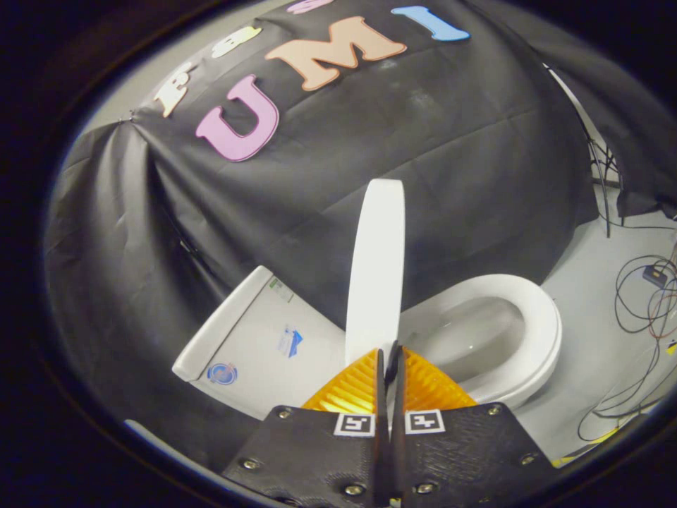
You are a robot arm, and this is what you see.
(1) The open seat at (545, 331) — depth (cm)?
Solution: 22.4
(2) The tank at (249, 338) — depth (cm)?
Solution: 36.6
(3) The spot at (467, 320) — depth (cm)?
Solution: 43.0
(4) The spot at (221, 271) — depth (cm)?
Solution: 75.3
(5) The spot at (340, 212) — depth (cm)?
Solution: 73.0
